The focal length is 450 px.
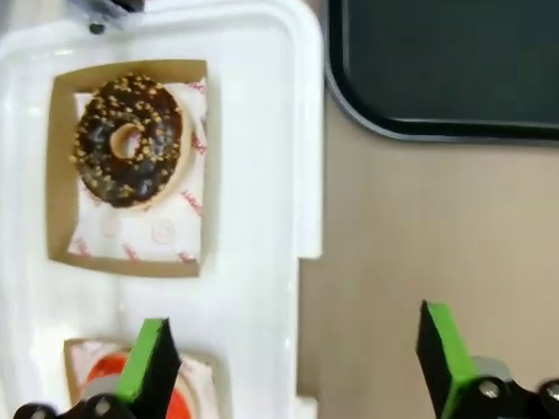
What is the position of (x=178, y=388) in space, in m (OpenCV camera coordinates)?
(-0.072, 0.131, 0.301)

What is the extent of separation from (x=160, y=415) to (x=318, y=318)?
0.205m

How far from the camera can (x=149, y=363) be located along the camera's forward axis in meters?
0.113

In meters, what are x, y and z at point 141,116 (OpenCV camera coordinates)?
(-0.094, -0.064, 0.291)

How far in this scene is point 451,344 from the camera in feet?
0.379

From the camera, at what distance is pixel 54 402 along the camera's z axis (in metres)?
0.356

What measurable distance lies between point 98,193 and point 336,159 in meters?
0.170

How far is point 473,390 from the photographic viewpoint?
94mm

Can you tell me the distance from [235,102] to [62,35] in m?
0.160

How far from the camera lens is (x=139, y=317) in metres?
0.332

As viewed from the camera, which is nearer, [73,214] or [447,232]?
[447,232]

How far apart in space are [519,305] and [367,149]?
15.6cm

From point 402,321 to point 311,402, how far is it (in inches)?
3.32

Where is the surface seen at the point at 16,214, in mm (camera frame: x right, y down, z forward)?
(-233, 7, 348)

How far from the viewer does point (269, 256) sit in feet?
1.012

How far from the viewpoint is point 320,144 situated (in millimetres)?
277

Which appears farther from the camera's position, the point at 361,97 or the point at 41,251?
the point at 41,251

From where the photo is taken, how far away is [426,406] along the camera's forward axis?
0.297 m

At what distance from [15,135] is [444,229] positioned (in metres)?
0.360

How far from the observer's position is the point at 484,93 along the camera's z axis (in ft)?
0.911
